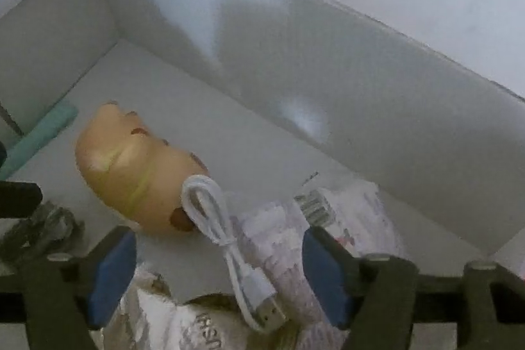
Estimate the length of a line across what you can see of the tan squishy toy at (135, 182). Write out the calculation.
Physical size ≈ 4.1 cm
Endpoints: (116, 210), (165, 141)
Size in the image = sqrt((165 - 116)^2 + (210 - 141)^2) = 85 px
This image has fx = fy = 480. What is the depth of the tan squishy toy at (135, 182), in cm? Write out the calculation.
Depth = focal length * physical size / size in the image = 480 * 4.1 / 85 = 23.2 cm
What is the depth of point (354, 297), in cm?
9.1
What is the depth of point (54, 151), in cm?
28.7
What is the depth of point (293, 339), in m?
0.18
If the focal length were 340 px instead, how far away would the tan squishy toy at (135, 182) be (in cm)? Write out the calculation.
Depth = focal length * physical size / size in the image = 340 * 4.1 / 85 = 16.4 cm
